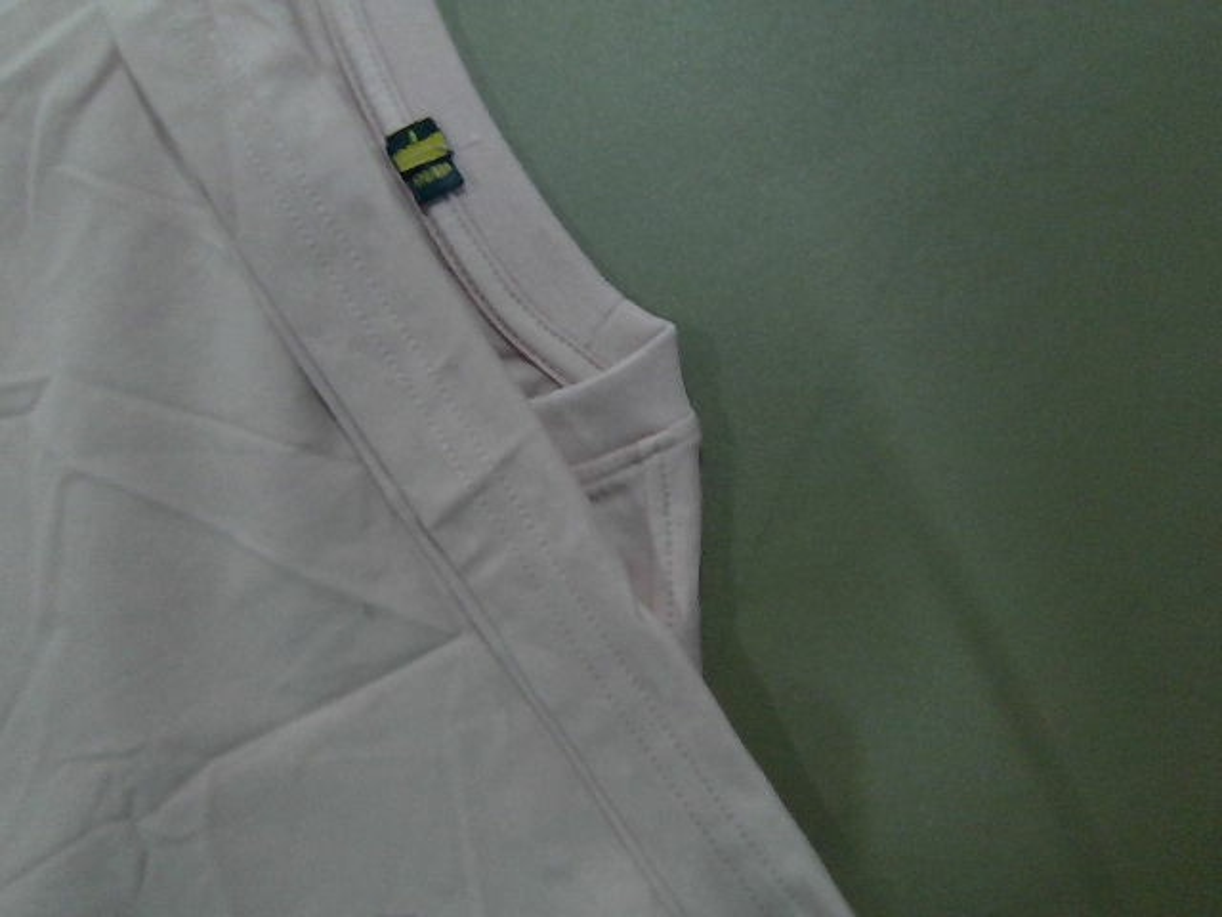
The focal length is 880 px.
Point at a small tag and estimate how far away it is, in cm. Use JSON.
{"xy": [417, 148], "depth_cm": 18.6}
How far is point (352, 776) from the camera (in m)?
0.186
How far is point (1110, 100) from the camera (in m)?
0.184
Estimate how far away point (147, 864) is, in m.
0.186
